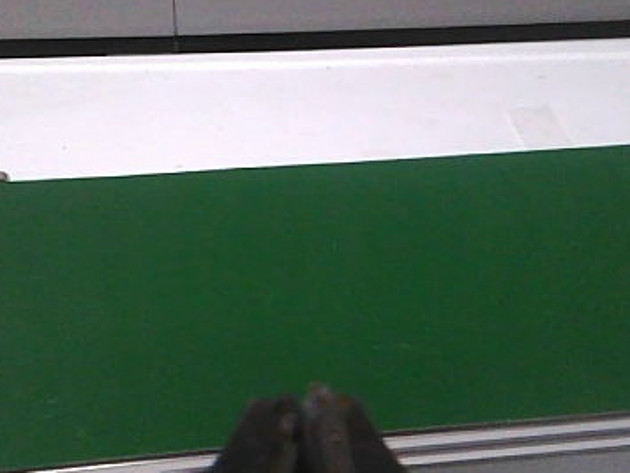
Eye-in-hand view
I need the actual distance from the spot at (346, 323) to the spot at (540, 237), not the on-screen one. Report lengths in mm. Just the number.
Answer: 102
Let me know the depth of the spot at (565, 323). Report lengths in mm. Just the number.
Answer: 348
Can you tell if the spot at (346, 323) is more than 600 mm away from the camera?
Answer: No.
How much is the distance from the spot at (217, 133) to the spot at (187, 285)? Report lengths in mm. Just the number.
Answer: 198
